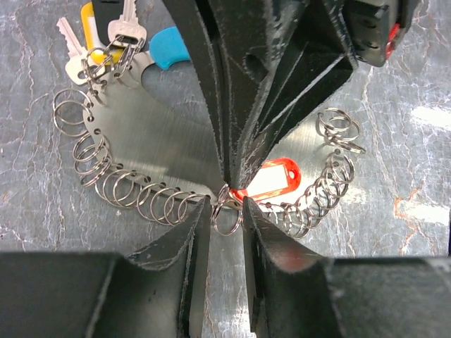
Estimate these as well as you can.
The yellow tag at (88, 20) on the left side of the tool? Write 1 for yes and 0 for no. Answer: 1
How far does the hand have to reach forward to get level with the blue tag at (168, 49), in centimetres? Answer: 10.2 cm
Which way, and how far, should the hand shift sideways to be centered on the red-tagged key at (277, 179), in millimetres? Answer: right 33 mm
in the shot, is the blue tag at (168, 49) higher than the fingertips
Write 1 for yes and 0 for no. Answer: 1
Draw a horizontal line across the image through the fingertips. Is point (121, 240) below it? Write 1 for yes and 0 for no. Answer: 1
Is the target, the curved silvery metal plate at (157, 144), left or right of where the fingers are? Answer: left
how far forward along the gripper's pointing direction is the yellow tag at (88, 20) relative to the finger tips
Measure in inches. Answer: 4.7 in
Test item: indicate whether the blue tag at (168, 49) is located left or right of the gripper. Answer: left
